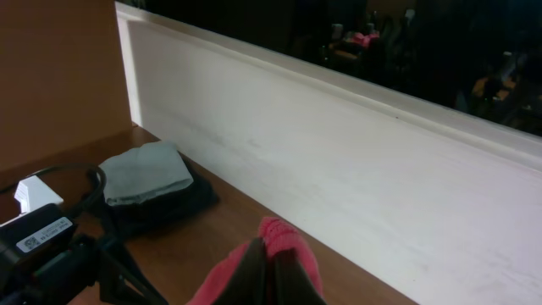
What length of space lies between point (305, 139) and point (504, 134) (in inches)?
13.00

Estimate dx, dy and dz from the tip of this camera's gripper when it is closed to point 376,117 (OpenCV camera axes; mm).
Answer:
(190, -96, 388)

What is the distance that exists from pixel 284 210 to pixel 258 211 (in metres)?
0.073

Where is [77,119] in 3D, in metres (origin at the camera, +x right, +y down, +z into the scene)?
(-0.582, -0.100, 0.830)

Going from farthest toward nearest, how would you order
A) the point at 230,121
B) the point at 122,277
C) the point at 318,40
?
the point at 230,121 > the point at 318,40 > the point at 122,277

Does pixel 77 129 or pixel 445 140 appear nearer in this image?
pixel 445 140

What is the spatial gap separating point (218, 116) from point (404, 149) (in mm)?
458

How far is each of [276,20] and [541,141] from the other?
0.513 meters

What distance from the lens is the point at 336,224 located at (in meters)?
0.630

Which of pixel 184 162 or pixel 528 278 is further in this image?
pixel 184 162

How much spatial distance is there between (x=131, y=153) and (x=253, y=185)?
1.128 feet

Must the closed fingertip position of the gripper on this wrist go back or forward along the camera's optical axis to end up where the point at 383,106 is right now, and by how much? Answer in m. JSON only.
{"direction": "forward", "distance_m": 0.376}

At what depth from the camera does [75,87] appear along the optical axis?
794 millimetres

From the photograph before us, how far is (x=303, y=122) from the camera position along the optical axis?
1.901ft

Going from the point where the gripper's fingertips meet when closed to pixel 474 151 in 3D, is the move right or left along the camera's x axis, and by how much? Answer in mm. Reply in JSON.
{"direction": "right", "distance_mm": 313}

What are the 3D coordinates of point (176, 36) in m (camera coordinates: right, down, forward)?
(-0.239, -0.300, 0.712)

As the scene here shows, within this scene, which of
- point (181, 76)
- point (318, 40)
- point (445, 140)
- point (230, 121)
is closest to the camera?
point (445, 140)

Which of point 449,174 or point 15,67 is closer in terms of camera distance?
point 449,174

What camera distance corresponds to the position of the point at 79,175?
2.465 ft

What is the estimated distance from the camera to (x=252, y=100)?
639 millimetres

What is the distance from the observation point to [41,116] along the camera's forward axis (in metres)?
0.751

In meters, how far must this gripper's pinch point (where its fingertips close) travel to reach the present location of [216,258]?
0.557

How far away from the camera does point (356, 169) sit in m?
0.546

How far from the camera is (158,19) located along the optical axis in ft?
2.462

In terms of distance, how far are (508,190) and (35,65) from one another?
1.040 meters

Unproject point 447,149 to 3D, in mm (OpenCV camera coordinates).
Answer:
(285, -4, 434)

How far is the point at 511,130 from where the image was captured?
40.6 cm
